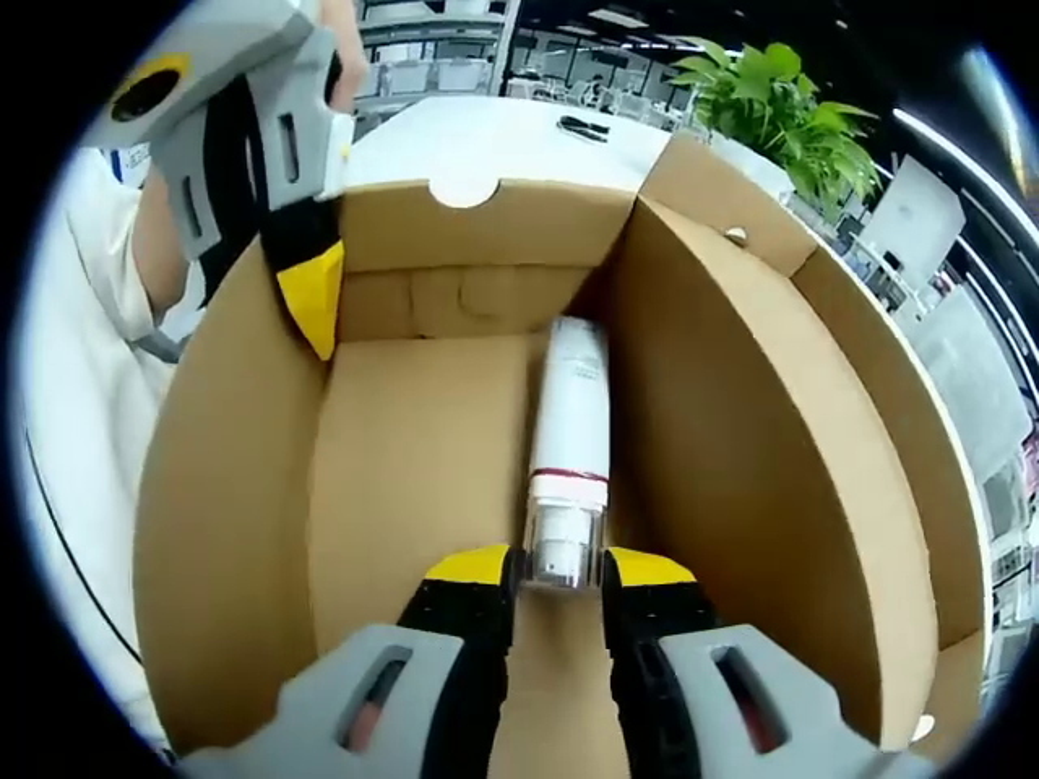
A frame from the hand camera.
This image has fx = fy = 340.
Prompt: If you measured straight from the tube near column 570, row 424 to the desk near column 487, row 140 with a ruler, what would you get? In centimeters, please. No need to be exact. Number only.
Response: 56

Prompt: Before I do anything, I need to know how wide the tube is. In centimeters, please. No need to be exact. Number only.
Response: 3

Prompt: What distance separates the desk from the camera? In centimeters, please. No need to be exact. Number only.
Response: 45

